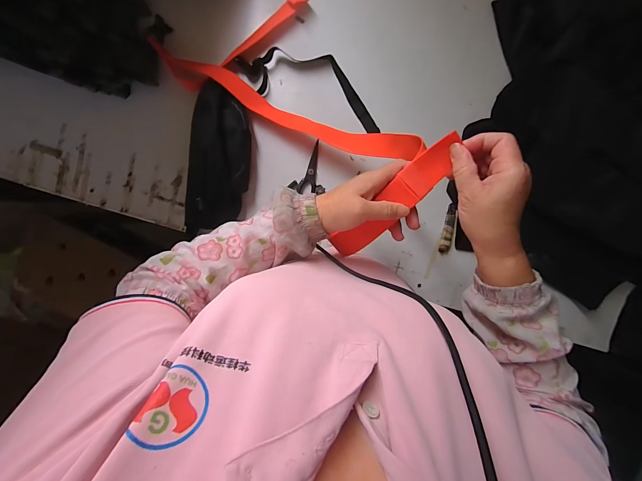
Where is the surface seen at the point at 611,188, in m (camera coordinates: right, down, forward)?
(0.572, -0.103, 0.572)

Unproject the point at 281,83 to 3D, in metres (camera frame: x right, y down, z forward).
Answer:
(-0.080, -0.317, 0.589)

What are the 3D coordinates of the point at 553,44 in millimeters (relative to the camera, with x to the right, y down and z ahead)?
(431, -364, 541)

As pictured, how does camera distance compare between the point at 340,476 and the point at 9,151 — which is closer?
the point at 340,476

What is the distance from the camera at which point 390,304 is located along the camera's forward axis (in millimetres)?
286

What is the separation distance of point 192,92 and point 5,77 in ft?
1.20

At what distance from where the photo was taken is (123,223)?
1.02 metres

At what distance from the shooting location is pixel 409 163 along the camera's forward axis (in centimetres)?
32.7

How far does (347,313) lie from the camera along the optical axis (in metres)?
0.27

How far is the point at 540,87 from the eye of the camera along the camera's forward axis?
551mm

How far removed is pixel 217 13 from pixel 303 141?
0.29 meters

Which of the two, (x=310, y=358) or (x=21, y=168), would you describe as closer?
(x=310, y=358)

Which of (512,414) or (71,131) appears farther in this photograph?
(71,131)

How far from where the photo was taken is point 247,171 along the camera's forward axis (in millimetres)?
587

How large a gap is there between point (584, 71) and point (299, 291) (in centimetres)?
65.2

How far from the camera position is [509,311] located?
12.05 inches

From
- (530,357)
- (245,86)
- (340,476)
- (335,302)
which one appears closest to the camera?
(340,476)

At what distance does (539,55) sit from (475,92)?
0.394 feet

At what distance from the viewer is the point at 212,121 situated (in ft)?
1.67

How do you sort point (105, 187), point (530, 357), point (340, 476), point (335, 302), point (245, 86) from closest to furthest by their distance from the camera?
point (340, 476), point (335, 302), point (530, 357), point (245, 86), point (105, 187)

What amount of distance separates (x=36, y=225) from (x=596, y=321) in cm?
144.6

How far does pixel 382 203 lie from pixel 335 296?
0.381 ft

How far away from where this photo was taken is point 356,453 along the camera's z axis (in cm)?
17.9
